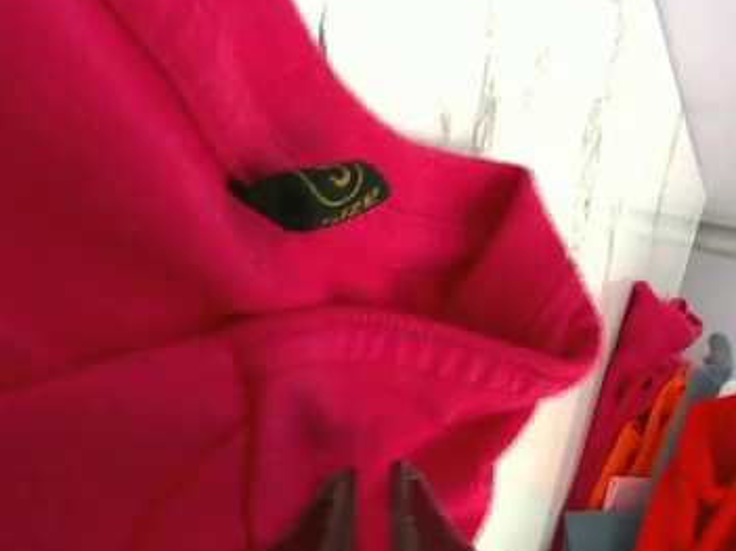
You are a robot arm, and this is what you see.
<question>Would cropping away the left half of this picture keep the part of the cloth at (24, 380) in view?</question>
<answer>no</answer>
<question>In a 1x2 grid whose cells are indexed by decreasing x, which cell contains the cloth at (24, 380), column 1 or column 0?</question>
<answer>column 1</answer>
